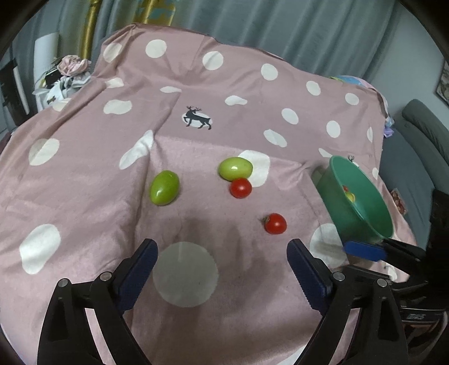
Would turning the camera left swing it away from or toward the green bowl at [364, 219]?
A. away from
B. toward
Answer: A.
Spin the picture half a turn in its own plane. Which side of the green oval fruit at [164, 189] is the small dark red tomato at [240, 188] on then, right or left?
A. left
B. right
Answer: A.
